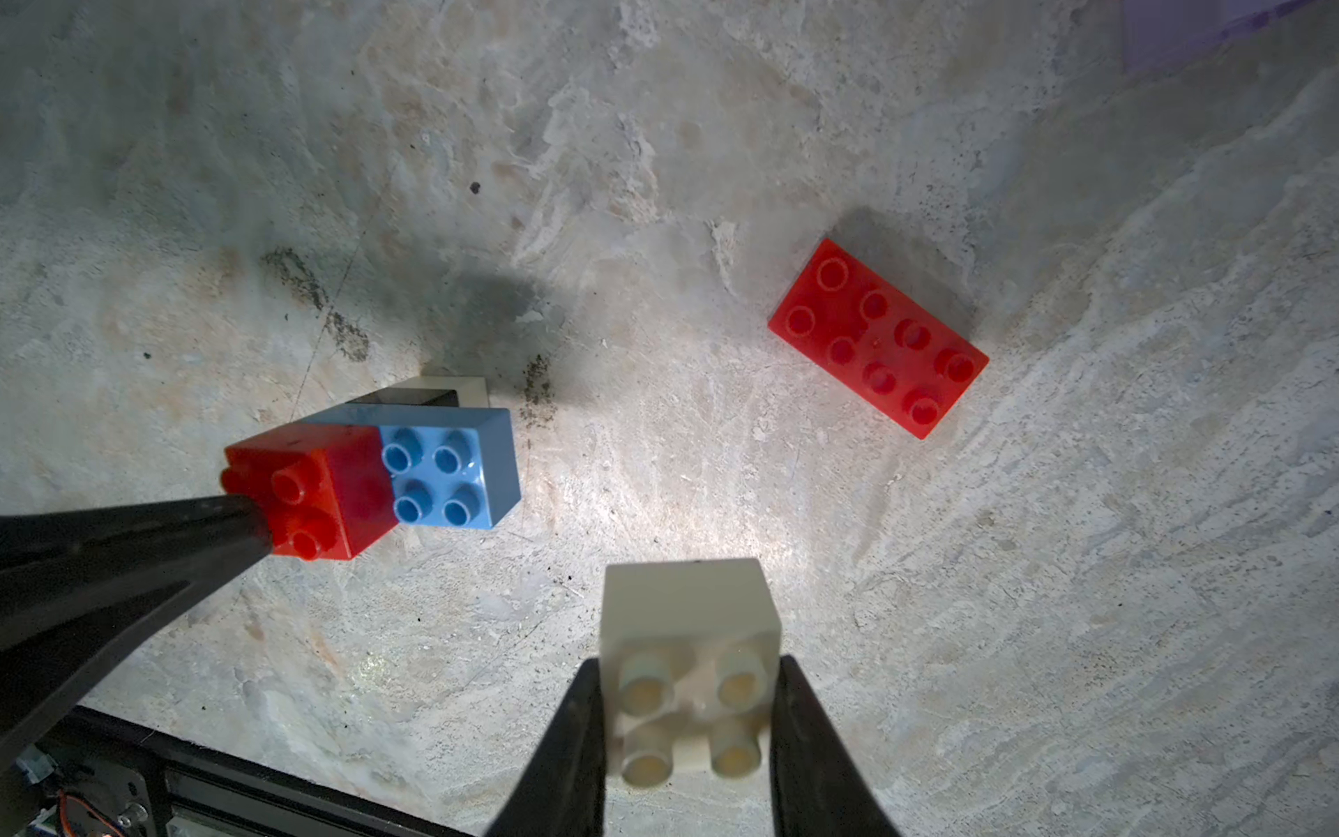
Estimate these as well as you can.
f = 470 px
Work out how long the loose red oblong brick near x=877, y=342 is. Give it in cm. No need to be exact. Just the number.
6
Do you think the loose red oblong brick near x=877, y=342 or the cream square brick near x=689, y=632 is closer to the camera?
cream square brick
